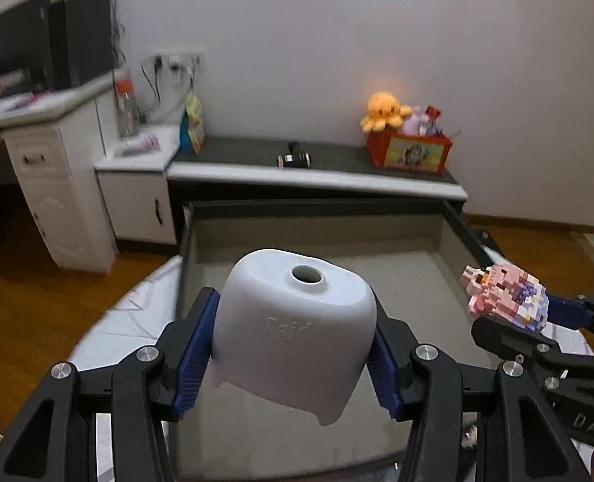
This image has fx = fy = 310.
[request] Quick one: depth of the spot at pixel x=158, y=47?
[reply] 100.6 centimetres
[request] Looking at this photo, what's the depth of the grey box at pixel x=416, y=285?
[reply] 30.2 centimetres
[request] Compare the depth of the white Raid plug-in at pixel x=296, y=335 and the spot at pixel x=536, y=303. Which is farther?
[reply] The spot at pixel x=536, y=303
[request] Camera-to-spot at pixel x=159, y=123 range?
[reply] 122.0 centimetres
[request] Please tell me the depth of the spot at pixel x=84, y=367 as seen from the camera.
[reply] 19.1 centimetres
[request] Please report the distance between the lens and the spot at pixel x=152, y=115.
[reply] 118.9 centimetres
